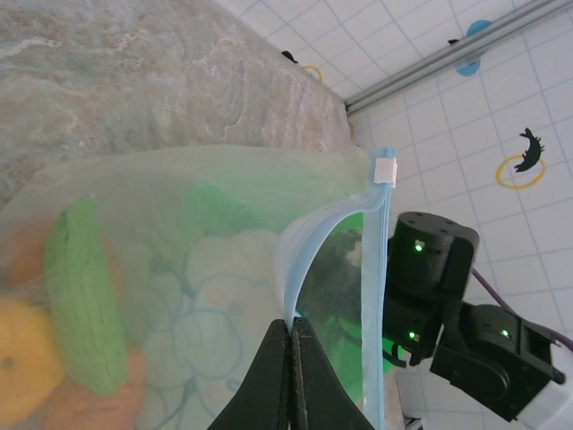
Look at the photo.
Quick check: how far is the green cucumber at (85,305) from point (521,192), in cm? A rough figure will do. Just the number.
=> 73
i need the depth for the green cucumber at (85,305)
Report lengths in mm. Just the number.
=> 213
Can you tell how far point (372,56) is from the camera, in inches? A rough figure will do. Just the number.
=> 30
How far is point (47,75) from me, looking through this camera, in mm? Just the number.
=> 319
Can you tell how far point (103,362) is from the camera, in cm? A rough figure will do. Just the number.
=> 21
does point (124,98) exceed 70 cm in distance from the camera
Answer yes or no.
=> no
